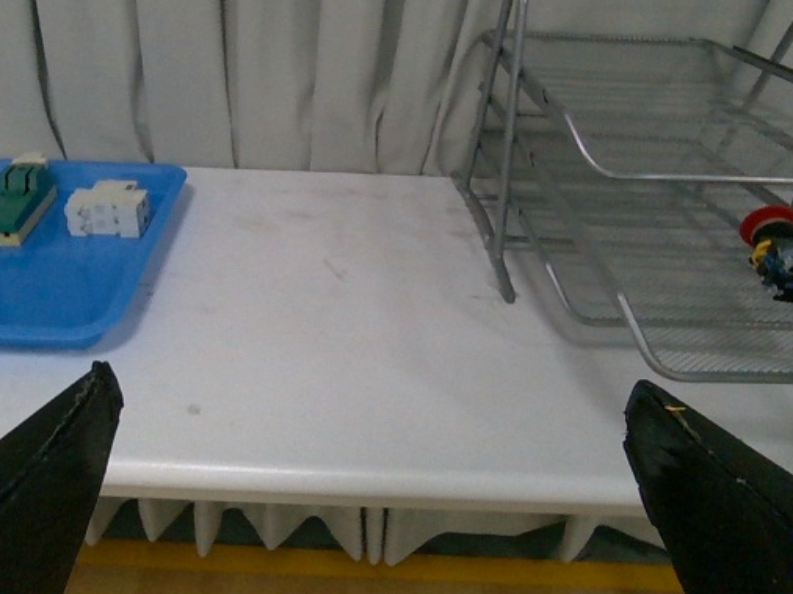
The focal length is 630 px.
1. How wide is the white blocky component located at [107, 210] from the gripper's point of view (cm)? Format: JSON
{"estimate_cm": 8.6}
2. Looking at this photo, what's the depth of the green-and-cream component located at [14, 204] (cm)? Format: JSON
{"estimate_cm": 66.4}
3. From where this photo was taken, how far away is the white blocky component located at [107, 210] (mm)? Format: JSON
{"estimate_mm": 653}
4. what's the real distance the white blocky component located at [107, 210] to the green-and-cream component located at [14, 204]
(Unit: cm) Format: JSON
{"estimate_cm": 10.3}
